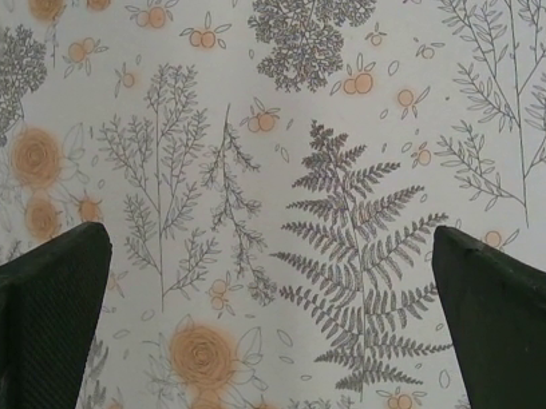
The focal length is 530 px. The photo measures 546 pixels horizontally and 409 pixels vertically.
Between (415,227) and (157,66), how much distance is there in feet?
0.597

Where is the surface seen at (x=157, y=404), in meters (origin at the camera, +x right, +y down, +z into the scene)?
(-0.076, 0.131, 0.350)

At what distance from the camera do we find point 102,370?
358 millimetres

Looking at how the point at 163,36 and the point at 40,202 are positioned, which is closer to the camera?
the point at 163,36

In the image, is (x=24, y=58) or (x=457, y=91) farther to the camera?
(x=24, y=58)

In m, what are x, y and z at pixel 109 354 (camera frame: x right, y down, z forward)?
(-0.110, 0.100, 0.355)

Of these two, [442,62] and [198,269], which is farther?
[198,269]

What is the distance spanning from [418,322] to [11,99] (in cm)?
29.9

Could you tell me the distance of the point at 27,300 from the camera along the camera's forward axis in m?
0.103

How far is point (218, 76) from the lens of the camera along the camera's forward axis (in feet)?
1.017

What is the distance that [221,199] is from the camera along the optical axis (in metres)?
0.320

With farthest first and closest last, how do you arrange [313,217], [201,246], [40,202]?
[40,202] > [201,246] > [313,217]

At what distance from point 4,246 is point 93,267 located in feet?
0.878

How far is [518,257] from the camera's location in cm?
28.2

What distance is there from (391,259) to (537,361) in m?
0.210

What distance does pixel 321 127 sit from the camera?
0.980 feet

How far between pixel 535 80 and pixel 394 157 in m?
0.082

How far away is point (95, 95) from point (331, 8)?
159mm

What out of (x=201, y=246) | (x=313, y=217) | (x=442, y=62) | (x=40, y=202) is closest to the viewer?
(x=442, y=62)

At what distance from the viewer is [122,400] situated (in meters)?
0.357

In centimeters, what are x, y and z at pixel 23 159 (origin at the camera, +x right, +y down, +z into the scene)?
(-17.1, -3.1, 35.3)

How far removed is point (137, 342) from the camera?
348mm

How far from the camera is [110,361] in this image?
355mm
